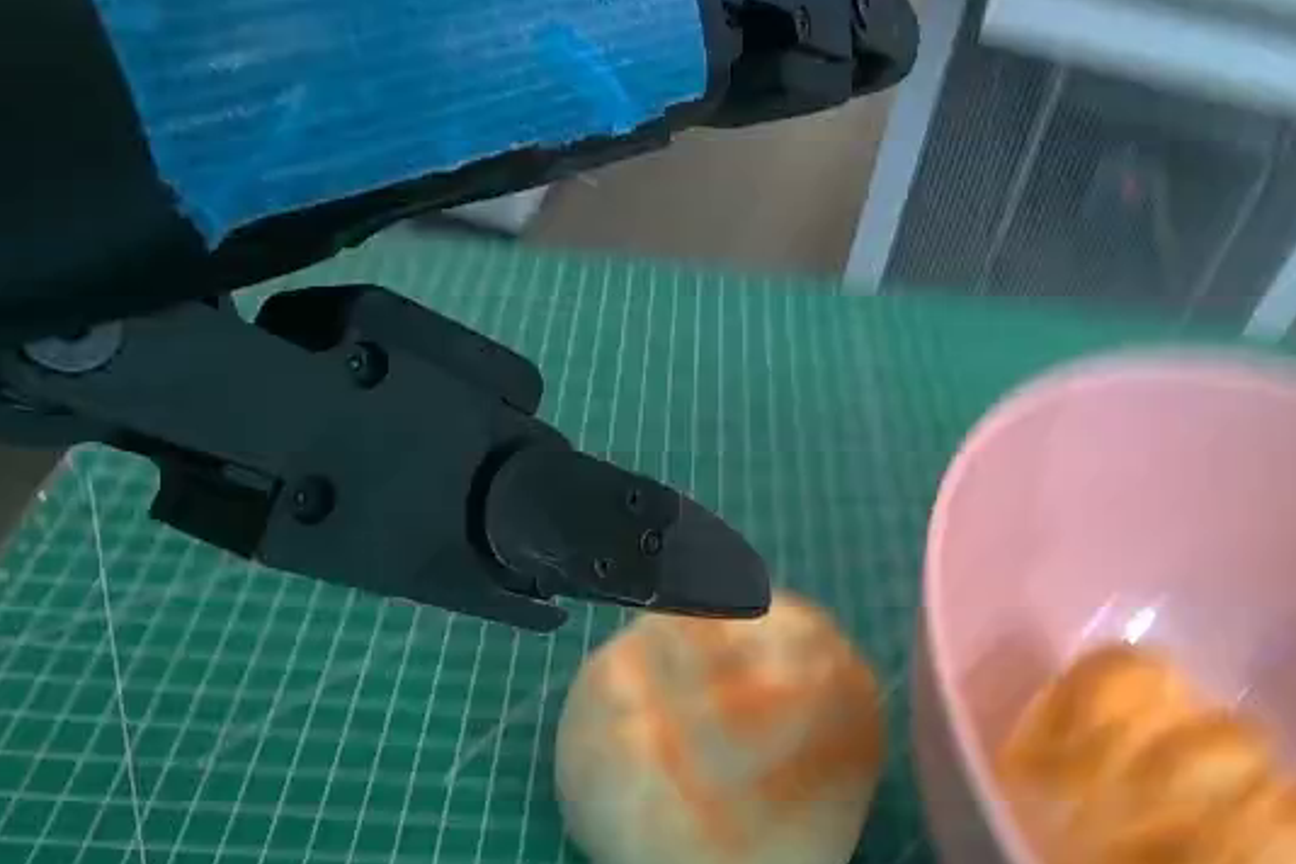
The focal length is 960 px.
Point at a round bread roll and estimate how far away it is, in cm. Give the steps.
Location: (719, 748)
Opposite edges: (559, 790), (881, 739)
Size in the image = √((881 − 559)² + (790 − 739)²) = 326 px
Real size ≈ 7.6 cm
Depth = focal length × real size ÷ size in the image = 960 × 7.6 ÷ 326 = 22.4 cm
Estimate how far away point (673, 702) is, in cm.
21.6
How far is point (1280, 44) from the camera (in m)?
0.652
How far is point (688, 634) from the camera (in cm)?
22.7
